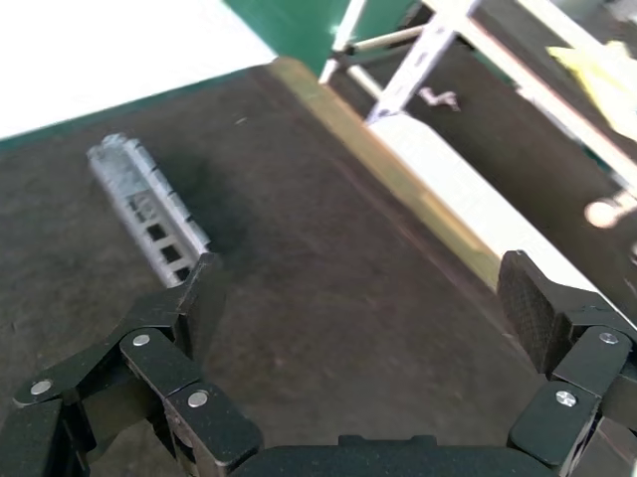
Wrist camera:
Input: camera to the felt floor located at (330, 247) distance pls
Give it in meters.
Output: 0.356 meters
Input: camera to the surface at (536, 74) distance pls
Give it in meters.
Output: 0.807 meters
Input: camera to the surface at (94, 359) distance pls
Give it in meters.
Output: 0.102 meters
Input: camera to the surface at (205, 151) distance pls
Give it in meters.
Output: 0.374 meters
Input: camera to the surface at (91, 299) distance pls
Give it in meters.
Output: 0.271 meters
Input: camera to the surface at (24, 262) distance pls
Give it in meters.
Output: 0.272 meters
